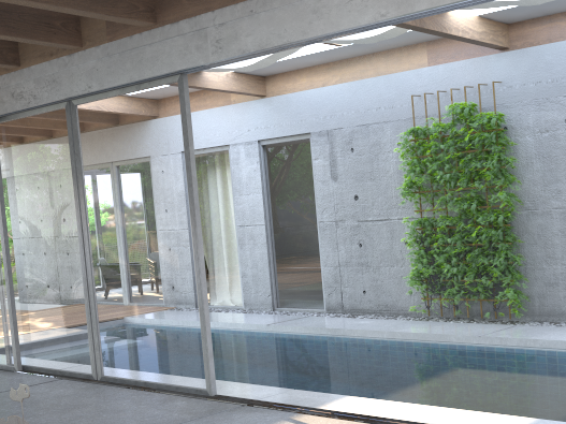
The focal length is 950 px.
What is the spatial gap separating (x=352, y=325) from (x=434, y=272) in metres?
1.21

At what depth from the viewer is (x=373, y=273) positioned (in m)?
12.3

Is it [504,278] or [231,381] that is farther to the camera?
[504,278]

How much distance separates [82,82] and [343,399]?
12.6ft

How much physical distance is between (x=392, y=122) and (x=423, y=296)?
2.21 meters

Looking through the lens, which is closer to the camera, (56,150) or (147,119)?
(147,119)

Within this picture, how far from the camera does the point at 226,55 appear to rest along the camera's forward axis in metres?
7.45

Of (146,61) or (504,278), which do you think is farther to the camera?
(504,278)

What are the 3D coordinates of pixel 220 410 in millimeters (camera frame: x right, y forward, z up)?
(-489, 7573, -1573)

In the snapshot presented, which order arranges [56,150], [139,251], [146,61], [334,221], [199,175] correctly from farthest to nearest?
[199,175]
[334,221]
[56,150]
[139,251]
[146,61]

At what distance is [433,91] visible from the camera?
1136 cm

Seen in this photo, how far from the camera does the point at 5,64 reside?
31.9 feet

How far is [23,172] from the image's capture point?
10.3 meters

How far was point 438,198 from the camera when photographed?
11253 mm

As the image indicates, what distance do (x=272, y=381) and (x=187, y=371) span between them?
90cm

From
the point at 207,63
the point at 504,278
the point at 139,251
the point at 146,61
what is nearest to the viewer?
the point at 207,63

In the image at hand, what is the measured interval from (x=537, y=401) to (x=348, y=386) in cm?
186

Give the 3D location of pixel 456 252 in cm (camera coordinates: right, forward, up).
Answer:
(204, 1103, -48)

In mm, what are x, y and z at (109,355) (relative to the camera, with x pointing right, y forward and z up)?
(-1660, 9339, -1387)

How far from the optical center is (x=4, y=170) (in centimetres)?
1060

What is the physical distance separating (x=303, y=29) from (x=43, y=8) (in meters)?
2.09

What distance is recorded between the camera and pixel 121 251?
9020mm

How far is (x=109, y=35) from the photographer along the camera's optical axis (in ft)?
28.2
